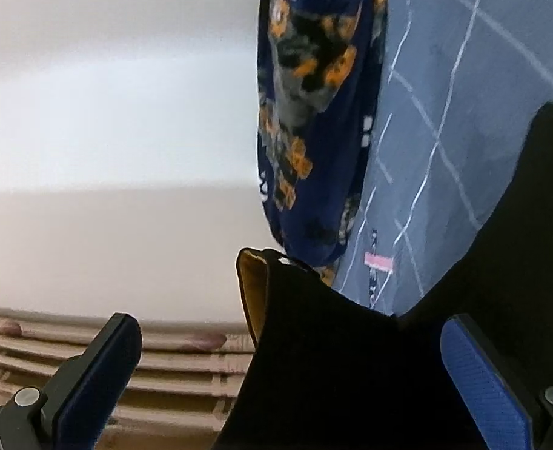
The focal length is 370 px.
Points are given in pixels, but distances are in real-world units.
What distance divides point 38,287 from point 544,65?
1572 mm

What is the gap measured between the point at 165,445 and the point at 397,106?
1.353m

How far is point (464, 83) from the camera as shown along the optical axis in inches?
9.71

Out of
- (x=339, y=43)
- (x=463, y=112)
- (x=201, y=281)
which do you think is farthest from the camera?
(x=201, y=281)

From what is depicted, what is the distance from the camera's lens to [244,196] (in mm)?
905

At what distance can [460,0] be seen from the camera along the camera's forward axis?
22.9cm

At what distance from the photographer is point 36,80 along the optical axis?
622mm

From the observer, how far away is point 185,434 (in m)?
1.210

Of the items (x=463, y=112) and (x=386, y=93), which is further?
(x=386, y=93)

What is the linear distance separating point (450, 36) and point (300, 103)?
27.5 centimetres

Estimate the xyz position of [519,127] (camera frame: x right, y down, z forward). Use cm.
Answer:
(14.8, -5.9, 18.6)

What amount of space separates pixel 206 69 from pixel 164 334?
1100 millimetres

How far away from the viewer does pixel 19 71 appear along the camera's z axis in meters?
0.598

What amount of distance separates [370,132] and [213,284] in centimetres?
84.9

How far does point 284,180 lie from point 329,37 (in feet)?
0.970

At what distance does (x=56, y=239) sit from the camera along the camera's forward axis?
1.015m

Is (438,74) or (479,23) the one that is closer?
(479,23)

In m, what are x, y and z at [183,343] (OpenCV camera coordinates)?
(-0.364, 0.464, 1.377)

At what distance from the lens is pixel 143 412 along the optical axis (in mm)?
1188

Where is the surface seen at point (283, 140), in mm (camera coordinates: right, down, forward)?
(11, -142, 616)

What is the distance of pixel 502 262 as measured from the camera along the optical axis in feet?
0.653

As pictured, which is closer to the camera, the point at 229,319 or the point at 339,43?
the point at 339,43

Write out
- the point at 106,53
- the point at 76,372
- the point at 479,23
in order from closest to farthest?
the point at 76,372, the point at 479,23, the point at 106,53
